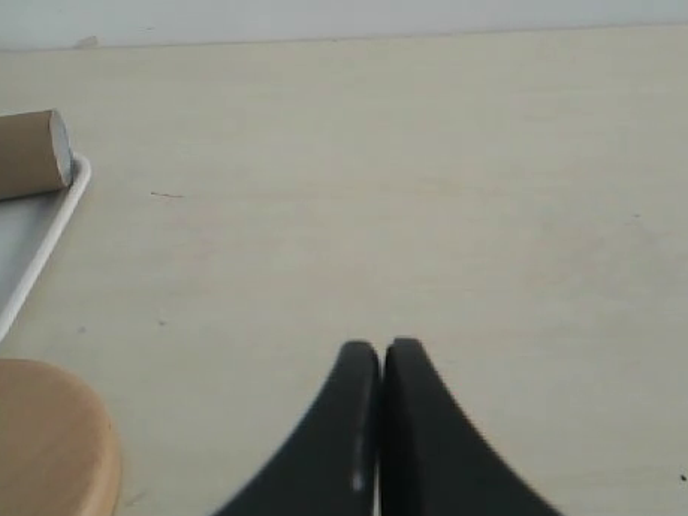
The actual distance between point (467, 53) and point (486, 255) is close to 0.275 m.
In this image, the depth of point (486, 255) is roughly 0.404 m.
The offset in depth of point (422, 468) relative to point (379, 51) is -0.545 m.
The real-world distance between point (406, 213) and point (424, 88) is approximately 0.167 m.
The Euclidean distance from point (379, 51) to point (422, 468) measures 0.582 m.
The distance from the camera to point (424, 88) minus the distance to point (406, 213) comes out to 0.127 m.
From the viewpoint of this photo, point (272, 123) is 0.536 m away.
